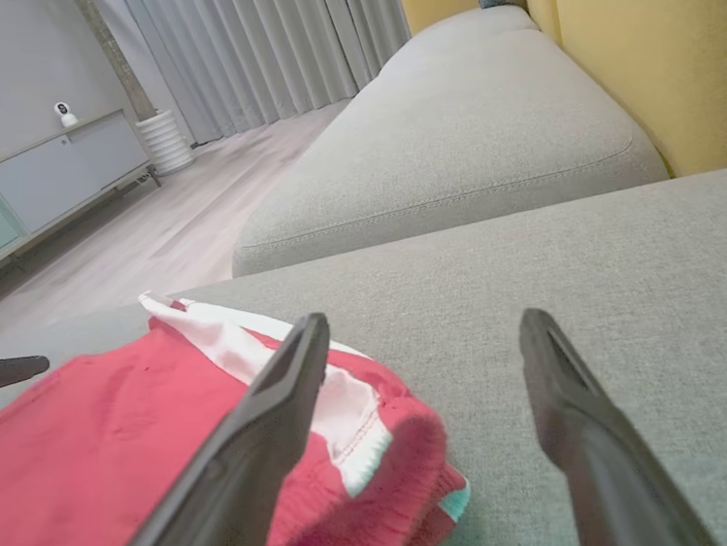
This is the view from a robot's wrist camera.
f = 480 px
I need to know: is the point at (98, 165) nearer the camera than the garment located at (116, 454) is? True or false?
False.
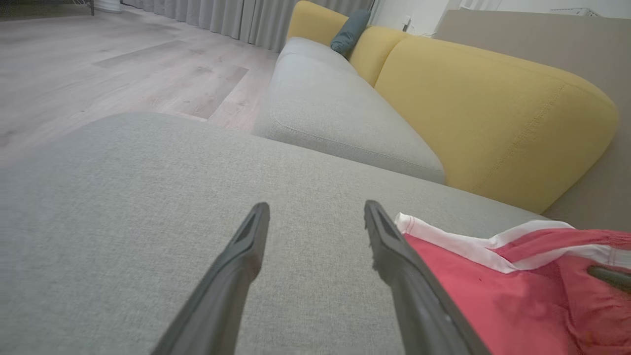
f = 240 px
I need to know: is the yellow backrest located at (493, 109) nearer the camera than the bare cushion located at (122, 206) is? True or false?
False.
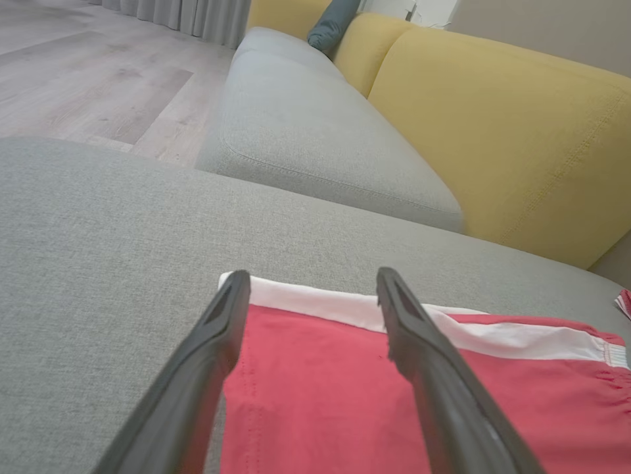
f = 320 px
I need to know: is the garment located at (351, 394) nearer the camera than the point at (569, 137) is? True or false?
True.
